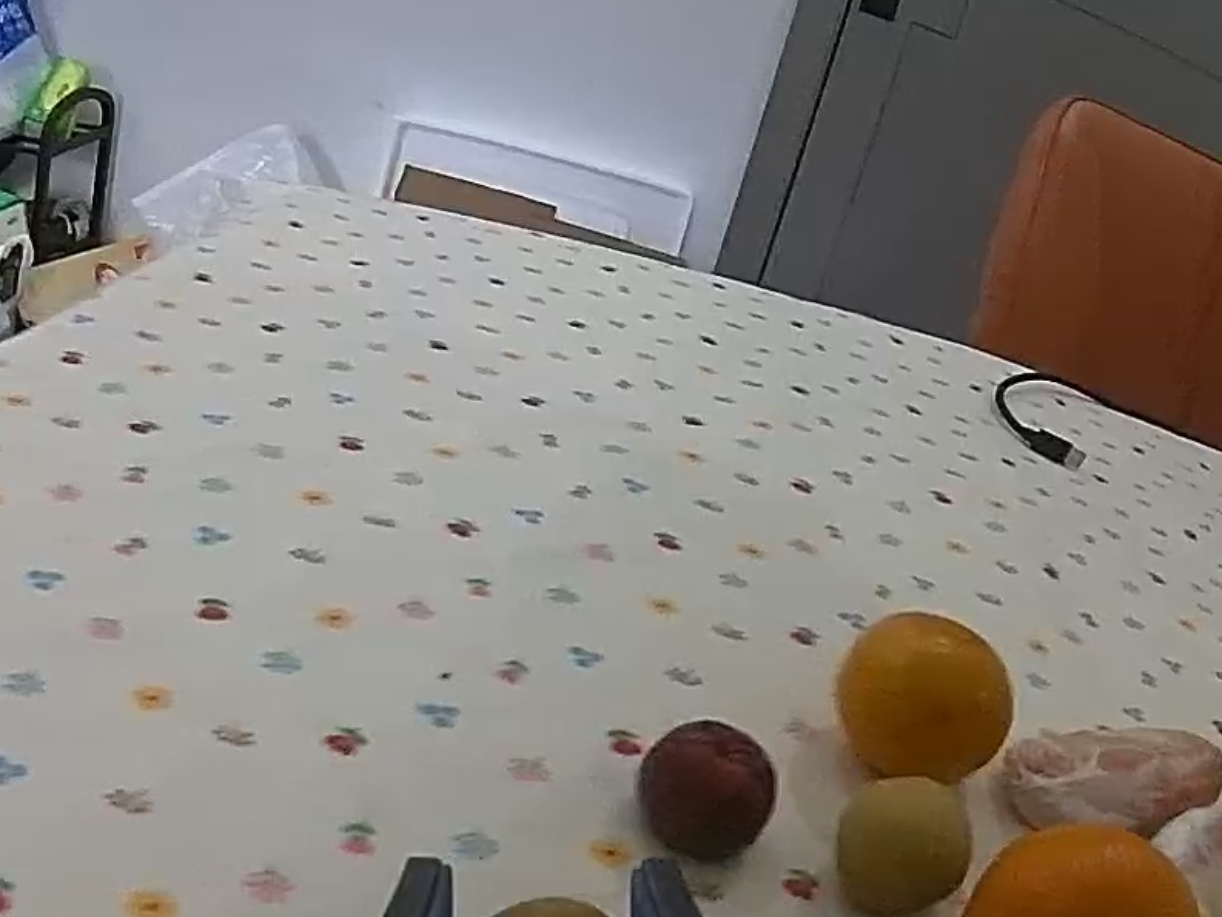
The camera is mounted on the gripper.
Turn the picture a quarter turn clockwise: would the small orange @ (1094, 897) be above or below the dark red fruit @ (700, 780)? below
With the camera looking straight north, which compass direction, east or west, leads from the small orange @ (1094, 897) toward the dark red fruit @ (700, 780)? west
